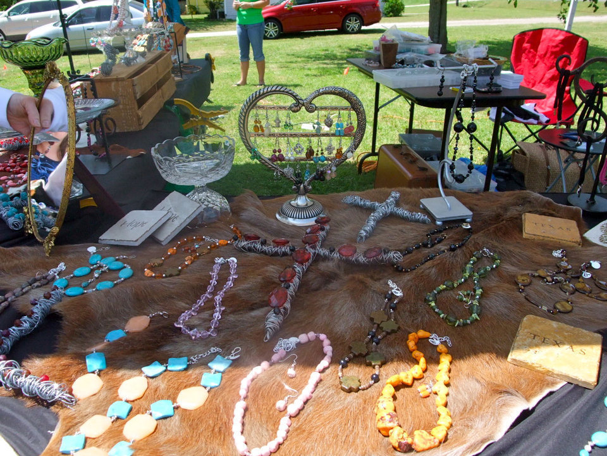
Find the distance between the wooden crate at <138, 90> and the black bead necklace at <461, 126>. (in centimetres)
Around 104.2 cm, point to point.
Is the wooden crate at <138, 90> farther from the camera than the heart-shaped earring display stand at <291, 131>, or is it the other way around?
It's the wooden crate.
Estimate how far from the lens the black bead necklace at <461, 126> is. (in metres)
Estimated at 1.498 m.
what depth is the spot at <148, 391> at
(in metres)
Depth: 1.023 m.
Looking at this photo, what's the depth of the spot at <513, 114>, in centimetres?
243.8 cm, roughly.
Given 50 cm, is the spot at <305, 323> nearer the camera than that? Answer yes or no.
No.
